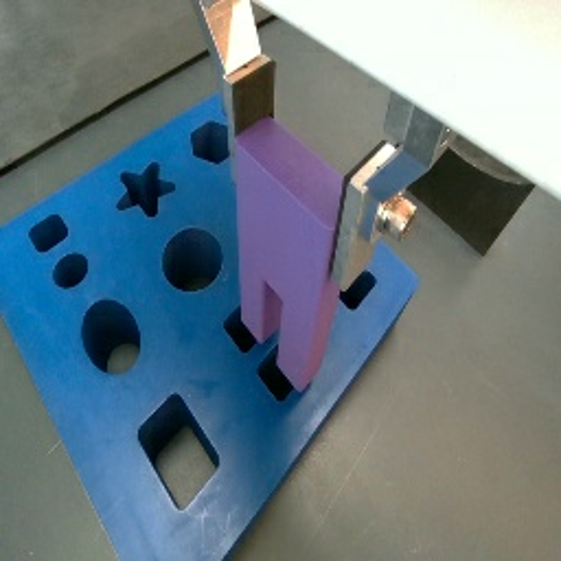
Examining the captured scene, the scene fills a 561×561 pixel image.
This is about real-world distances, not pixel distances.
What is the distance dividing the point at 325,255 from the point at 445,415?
0.197 m

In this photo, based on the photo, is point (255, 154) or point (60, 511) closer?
point (255, 154)

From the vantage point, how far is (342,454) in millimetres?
247

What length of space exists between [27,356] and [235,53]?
0.183 metres

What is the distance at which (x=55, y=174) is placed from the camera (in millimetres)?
335

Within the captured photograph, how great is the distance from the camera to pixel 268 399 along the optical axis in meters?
0.208

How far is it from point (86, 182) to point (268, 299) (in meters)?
0.176

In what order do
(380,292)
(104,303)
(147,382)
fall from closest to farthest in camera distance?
1. (147,382)
2. (104,303)
3. (380,292)

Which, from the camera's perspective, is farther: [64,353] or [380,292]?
[380,292]

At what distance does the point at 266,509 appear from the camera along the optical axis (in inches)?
8.95

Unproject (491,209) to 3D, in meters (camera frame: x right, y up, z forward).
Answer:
(0.201, 0.051, 0.313)

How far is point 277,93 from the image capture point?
0.422 m

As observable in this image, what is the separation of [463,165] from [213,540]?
308 mm

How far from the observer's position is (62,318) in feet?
0.716

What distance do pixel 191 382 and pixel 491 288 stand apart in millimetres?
285

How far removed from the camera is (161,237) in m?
0.252

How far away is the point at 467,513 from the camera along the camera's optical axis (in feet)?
0.778

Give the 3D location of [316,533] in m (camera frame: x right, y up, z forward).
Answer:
(0.028, -0.124, 0.224)

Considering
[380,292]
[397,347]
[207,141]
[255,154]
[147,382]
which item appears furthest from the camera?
[207,141]

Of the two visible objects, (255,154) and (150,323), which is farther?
(150,323)

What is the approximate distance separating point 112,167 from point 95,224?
0.046 m

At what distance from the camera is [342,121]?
410 mm

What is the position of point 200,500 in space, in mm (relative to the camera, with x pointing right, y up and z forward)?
(-39, -87, 182)
